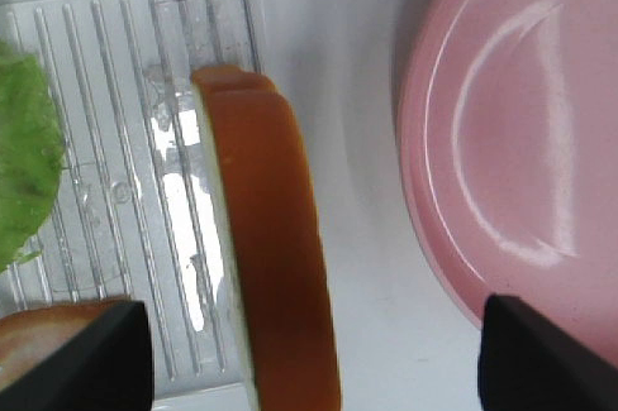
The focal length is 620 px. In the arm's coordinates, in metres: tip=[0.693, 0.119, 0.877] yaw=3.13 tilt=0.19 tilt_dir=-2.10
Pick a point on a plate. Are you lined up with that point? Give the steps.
Plate: pixel (560, 114)
Going straight down, the gripper lands at: (309, 322)
Gap right in the image ≈ 0.119 m
Gap up in the image ≈ 0.031 m
Image right, in the arm's axes = (cos(yaw), sin(yaw)) = (cos(3.13), sin(3.13)) = (-1.000, 0.012)
Image up, in the arm's axes = (-sin(yaw), cos(yaw)) = (-0.012, -1.000)
Move = gap right × image right + gap up × image up = 0.119 × (-1.000, 0.012) + 0.031 × (-0.012, -1.000) = (-0.119, -0.030) m
Target = tip + move = (0.693, 0.119) + (-0.119, -0.030) = (0.574, 0.089) m
Length of the move = √((-0.119)² + (-0.030)²) = 0.123 m
Lined up (within 0.02 m)? 0.123 ≥ 0.02, so no
